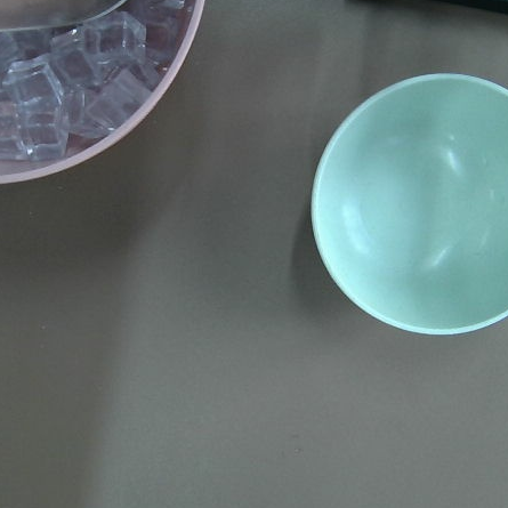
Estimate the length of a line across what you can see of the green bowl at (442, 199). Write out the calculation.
True size ≈ 13.5 cm
Edges: (441, 74), (441, 333)
Apparent size = 333 - 74 = 259 px
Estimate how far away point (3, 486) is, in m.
0.336
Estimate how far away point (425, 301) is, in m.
0.303
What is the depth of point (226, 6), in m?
0.324
